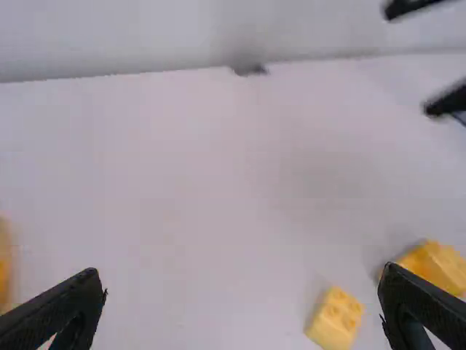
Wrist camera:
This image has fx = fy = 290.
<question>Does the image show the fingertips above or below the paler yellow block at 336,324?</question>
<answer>Above.</answer>
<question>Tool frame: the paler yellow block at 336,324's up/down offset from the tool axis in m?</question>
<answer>Down 0.144 m.</answer>
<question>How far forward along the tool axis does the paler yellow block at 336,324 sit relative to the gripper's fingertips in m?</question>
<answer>0.090 m.</answer>
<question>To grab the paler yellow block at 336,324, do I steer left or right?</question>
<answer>Right.</answer>
